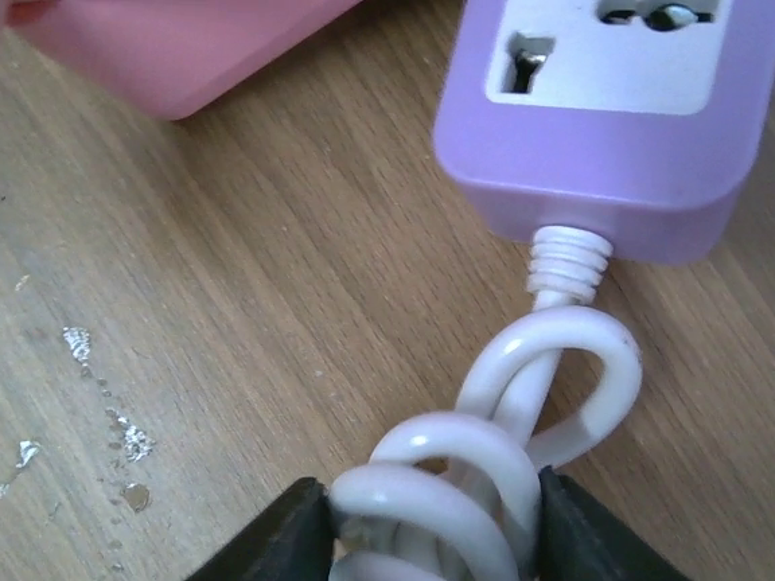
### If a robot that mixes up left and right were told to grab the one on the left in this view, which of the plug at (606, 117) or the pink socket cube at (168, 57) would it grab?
the plug

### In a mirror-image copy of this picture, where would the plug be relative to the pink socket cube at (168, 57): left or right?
left

